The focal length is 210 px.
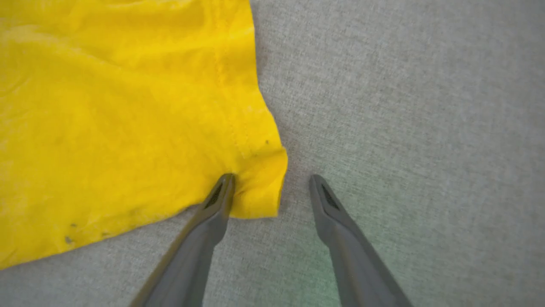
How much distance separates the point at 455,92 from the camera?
0.109 meters

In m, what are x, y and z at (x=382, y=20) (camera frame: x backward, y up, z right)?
(-0.112, 0.072, 0.061)

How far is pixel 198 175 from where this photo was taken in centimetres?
9.7

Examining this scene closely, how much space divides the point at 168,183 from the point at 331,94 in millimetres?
88

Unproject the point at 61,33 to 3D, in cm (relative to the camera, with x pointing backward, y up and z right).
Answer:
(-9.6, 5.7, -10.1)

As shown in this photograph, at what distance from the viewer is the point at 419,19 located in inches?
4.52

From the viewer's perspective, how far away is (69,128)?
93 mm

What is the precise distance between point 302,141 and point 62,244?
121 mm

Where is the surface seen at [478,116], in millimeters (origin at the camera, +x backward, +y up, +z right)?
(-109, 19, 111)

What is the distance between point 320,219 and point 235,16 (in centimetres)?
10.0

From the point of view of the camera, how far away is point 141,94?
0.307ft

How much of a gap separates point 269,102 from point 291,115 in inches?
0.49

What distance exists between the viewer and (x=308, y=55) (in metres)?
0.106

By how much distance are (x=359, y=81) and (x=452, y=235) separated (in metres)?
0.090

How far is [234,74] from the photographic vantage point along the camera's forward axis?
9.9 centimetres

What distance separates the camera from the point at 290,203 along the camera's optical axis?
0.099m

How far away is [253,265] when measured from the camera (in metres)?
0.097

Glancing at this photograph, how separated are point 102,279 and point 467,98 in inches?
8.10

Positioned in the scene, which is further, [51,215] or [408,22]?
[408,22]
